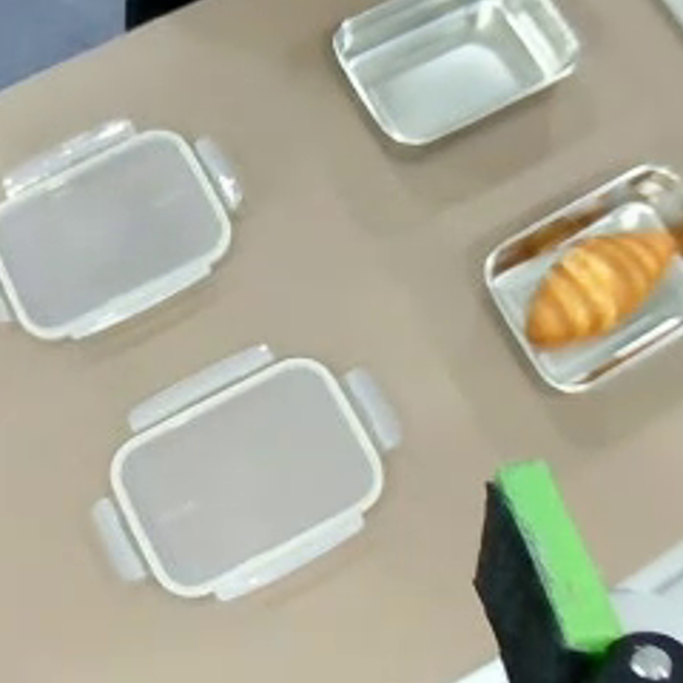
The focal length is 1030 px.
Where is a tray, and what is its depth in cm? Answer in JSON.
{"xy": [473, 41], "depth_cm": 87.9}
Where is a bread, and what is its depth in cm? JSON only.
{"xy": [601, 283], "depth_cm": 74.1}
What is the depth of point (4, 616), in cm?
73.5
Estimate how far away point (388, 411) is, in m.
0.77
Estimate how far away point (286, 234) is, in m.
0.83
